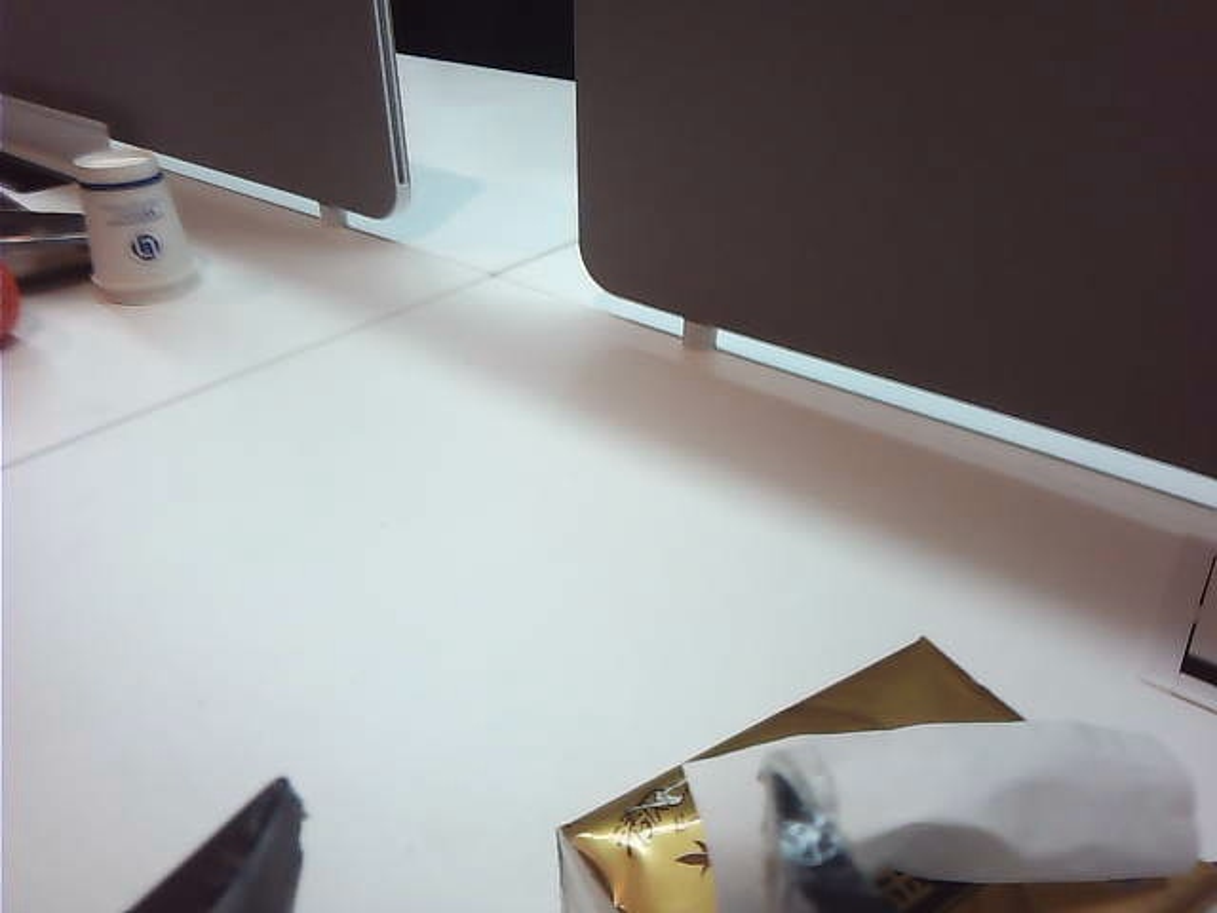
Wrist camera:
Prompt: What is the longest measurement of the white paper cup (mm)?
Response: A ruler laid along the white paper cup would read about 105mm.

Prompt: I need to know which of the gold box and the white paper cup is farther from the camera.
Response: Ranking the gold box and the white paper cup by depth, the farther comes out as the white paper cup.

